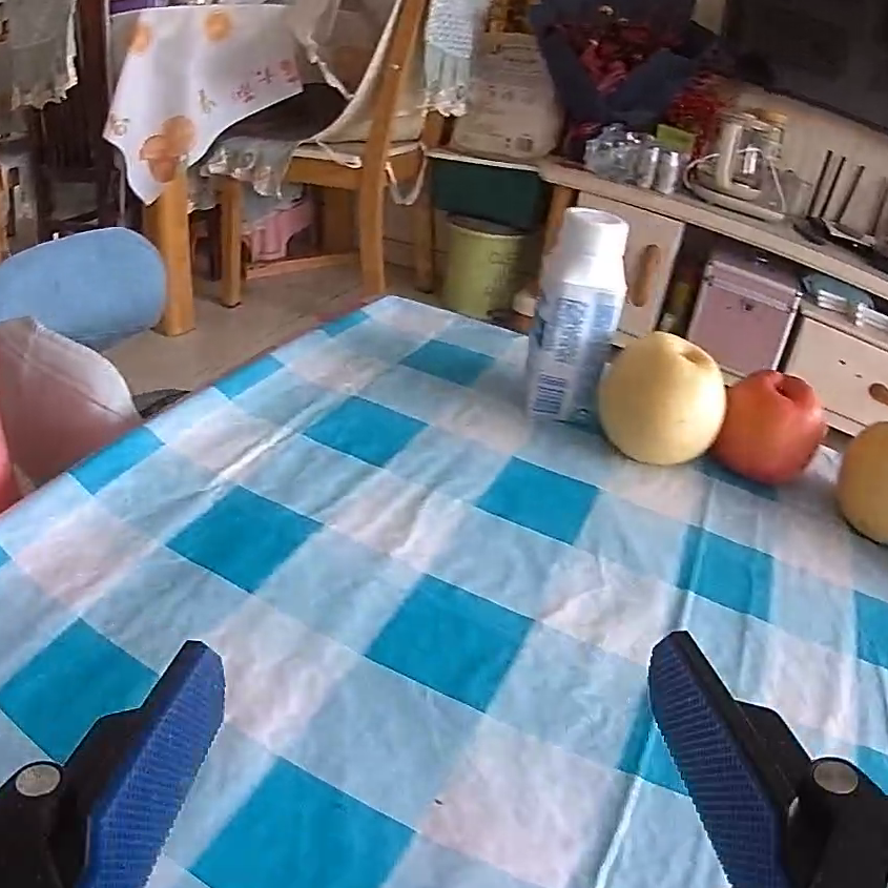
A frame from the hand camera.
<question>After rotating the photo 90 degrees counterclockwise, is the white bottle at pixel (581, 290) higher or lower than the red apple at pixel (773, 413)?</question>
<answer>lower</answer>
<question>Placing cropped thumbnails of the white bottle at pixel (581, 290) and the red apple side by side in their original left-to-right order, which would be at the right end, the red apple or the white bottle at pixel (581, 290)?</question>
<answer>the red apple</answer>
